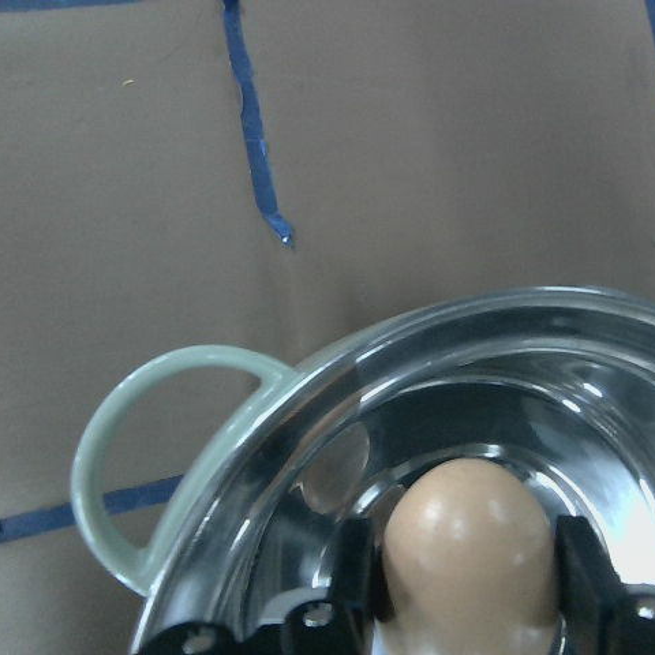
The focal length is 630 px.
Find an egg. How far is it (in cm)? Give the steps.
Pixel: (470, 566)
Edges: (382, 556), (553, 556)
Span in the image = 553 - 382 = 171 px
Real span: about 3.9 cm
Depth = focal length * real span / span in the image = 630 * 3.9 / 171 = 14.4 cm
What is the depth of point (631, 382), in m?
0.217
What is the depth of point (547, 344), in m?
0.203
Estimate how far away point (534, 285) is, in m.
0.332
